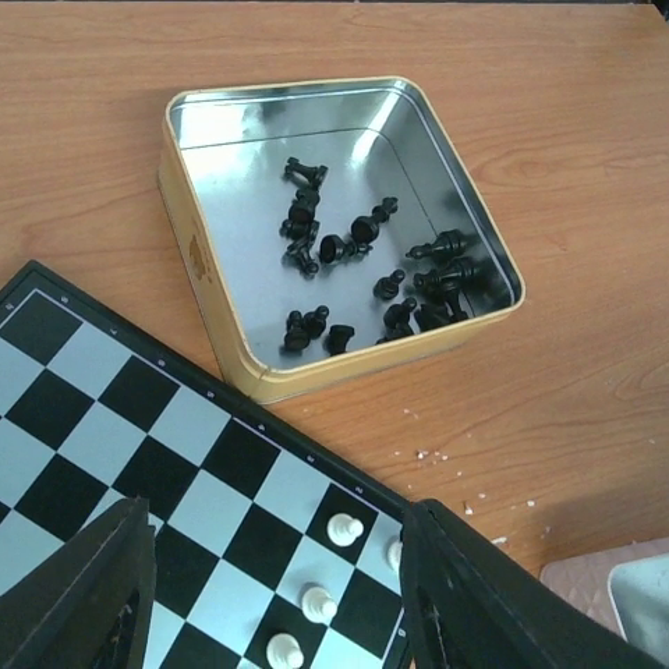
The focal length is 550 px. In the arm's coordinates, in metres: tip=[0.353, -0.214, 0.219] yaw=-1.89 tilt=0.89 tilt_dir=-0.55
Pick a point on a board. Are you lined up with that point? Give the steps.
Board: at (55, 411)
Going straight down, the gripper lands at: (173, 566)
Error right in the picture ≈ -0.067 m
Error up in the picture ≈ 0.071 m
Picture right, in the arm's axes = (cos(yaw), sin(yaw)) = (cos(-1.89), sin(-1.89)) = (-0.314, -0.949)
Picture up, in the arm's axes = (-sin(yaw), cos(yaw)) = (0.949, -0.314)
Move = error right × picture right + error up × picture up = -0.067 × (-0.314, -0.949) + 0.071 × (0.949, -0.314) = (0.088, 0.041) m
Goal = tip + move = (0.353, -0.214) + (0.088, 0.041) = (0.441, -0.173) m
Length of the move = √(0.088² + 0.041²) = 0.097 m
Lined up (within 0.02 m)? 0.097 ≥ 0.02, so no
